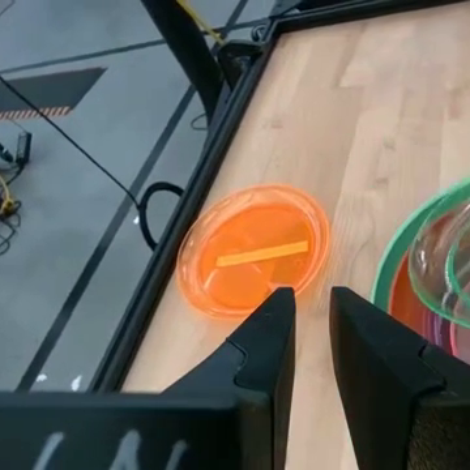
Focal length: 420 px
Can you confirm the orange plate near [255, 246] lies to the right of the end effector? no
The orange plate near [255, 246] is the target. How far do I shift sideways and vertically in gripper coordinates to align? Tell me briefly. You'd move 3.2 cm left and 9.7 cm down.
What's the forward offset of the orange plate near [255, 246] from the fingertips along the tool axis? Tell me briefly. Looks like 30.5 cm.
